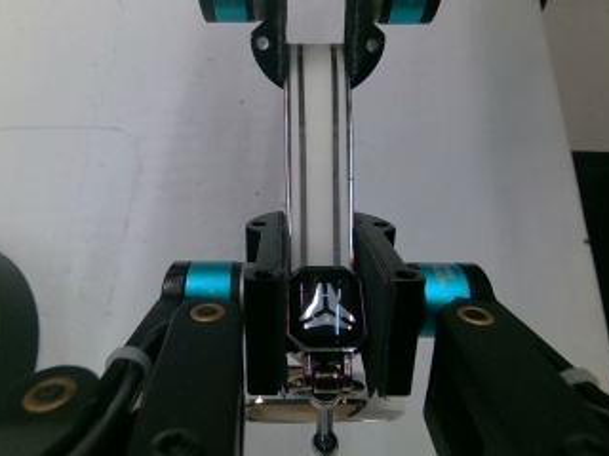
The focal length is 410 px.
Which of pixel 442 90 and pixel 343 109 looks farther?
pixel 442 90

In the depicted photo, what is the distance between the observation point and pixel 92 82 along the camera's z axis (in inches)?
11.36

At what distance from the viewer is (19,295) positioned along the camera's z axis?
0.222 m

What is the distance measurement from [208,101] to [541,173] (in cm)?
21.2

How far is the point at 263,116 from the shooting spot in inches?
10.68

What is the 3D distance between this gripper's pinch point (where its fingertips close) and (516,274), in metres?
0.162

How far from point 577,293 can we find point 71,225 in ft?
0.960

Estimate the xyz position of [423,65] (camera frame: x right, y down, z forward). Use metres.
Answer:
(0.079, -0.108, 0.279)

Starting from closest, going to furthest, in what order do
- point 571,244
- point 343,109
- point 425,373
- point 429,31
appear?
point 343,109, point 425,373, point 571,244, point 429,31

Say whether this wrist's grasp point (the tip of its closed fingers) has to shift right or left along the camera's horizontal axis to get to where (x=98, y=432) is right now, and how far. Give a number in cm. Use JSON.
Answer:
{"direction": "left", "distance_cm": 2.8}

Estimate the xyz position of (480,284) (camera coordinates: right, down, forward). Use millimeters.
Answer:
(32, 10, 79)

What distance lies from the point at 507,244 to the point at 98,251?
9.34 inches

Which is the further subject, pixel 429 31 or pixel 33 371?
pixel 429 31

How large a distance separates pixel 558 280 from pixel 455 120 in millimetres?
109

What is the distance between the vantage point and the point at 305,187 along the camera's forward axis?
9.0cm

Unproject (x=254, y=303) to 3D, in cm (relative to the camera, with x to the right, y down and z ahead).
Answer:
(-0.9, 1.4, 7.5)

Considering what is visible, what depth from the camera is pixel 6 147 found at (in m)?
0.273

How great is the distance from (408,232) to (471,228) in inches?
1.37

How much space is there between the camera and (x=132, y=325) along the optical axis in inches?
8.92

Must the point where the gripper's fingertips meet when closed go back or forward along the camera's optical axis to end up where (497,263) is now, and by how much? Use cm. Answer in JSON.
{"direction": "forward", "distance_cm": 11.8}

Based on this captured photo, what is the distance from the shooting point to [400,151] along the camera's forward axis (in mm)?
258

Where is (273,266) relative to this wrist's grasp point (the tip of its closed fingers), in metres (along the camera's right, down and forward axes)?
(-0.008, 0.000, -0.036)

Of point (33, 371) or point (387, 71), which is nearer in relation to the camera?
point (33, 371)

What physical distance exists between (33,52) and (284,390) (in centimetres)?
34.2

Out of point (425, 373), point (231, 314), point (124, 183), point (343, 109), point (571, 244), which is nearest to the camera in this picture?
point (231, 314)

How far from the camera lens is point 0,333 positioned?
19.7cm

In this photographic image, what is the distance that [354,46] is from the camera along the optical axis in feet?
0.320
